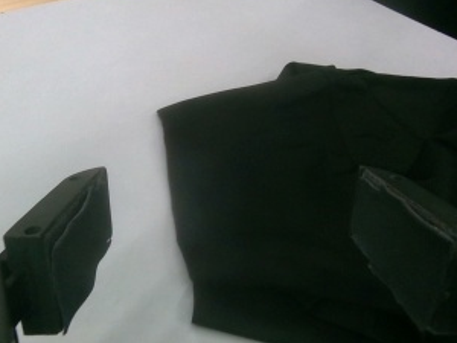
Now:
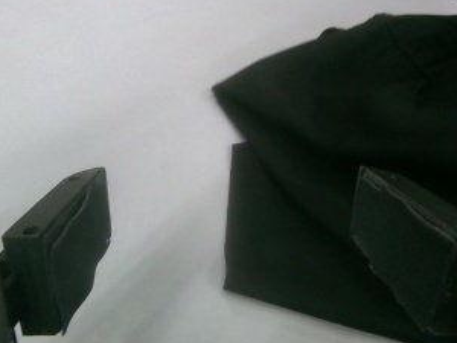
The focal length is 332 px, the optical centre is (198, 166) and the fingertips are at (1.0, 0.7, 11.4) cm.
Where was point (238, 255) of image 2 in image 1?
[206, 288]
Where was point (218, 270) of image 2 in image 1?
[186, 305]
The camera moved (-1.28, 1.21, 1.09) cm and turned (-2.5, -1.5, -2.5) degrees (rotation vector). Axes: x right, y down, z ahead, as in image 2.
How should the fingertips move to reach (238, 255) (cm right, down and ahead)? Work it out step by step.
Match in image 1: (206, 288)
Lens distortion: small
With the camera's turn undone = (206, 288) rotated by (2.5, 1.5, 2.5) degrees = (210, 272)
Parallax in x = 210 - 238 = -28 px
Pixels from centre = 210 - 198 = 12 px
Depth = (focal length * move right - pixels from centre * move ahead) / parallax = (332 * (-1.28) - 12 * 1.09) / (-28) = (-424.96 - 13.08) / (-28) = -438.04 / (-28) = 15.6 cm
Right of the camera = (x - centre x) * depth / focal length = (238 - 198) * 15.6 / 332 = 1.9 cm
Down from the camera = (y - centre y) * depth / focal length = (255 - 166) * 15.6 / 332 = 4.2 cm
Offset = (right, down, depth) - fingertips = (1.9, 4.2, 15.6) - (1.0, 0.7, 11.4) = (0.9, 3.5, 4.2) cm
Between the fingers? no
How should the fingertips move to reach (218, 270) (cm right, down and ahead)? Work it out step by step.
Match in image 1: (186, 305)
Lens distortion: small
With the camera's turn undone = (186, 305) rotated by (2.5, 1.5, 2.5) degrees = (189, 288)
Parallax in x = 189 - 218 = -29 px
Pixels from centre = 189 - 198 = -9 px
Depth = (focal length * move right - pixels from centre * move ahead) / parallax = (332 * (-1.28) - (-9) * 1.09) / (-29) = (-424.96 - (-9.81)) / (-29) = -415.15 / (-29) = 14.3 cm
Right of the camera = (x - centre x) * depth / focal length = (218 - 198) * 14.3 / 332 = 0.9 cm
Down from the camera = (y - centre y) * depth / focal length = (270 - 166) * 14.3 / 332 = 4.5 cm
Offset = (right, down, depth) - fingertips = (0.9, 4.5, 14.3) - (1.0, 0.7, 11.4) = (-0.1, 3.8, 2.9) cm
Between the fingers? no
